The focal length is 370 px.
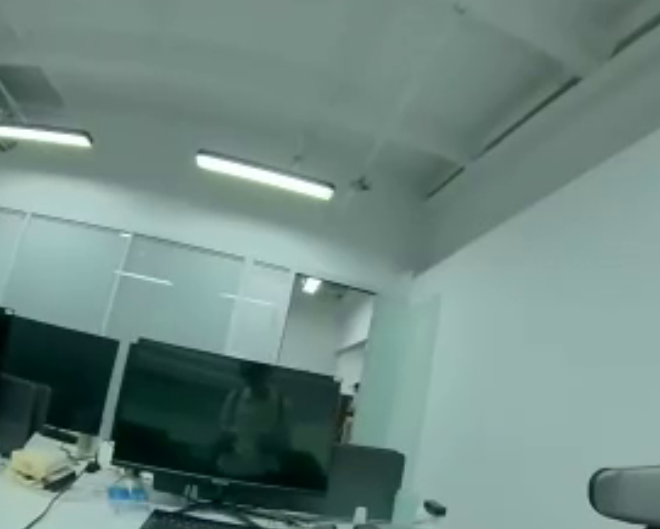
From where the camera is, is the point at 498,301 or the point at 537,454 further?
the point at 498,301

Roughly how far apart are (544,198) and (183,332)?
310.9 cm

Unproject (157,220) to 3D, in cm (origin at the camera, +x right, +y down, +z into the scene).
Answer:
(-169.8, -47.7, 352.1)

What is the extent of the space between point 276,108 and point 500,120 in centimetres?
198.5

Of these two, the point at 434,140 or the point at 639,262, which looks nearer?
the point at 639,262

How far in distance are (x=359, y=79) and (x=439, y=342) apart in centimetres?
221.5

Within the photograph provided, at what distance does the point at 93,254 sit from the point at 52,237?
1.636ft

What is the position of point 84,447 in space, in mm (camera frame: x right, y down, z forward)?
(-921, 632, 1096)

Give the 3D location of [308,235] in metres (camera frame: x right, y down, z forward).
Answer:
(-0.225, -0.307, 3.857)

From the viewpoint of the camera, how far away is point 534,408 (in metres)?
1.592

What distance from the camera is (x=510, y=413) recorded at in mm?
1744

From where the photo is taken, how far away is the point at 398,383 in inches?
116.72

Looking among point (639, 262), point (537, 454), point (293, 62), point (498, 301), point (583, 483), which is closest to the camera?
point (583, 483)

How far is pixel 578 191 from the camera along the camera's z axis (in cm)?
184.8

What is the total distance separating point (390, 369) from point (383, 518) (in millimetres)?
2156

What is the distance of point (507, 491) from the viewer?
1.510 metres

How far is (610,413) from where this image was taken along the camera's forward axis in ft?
3.865

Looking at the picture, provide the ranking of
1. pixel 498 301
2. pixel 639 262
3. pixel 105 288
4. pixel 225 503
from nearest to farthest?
pixel 225 503 < pixel 639 262 < pixel 498 301 < pixel 105 288

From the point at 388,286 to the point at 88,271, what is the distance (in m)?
3.014

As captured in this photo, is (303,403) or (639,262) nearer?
(303,403)

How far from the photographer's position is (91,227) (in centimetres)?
335.6

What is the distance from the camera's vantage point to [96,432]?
1.101m

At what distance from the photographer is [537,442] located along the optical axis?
147.7cm
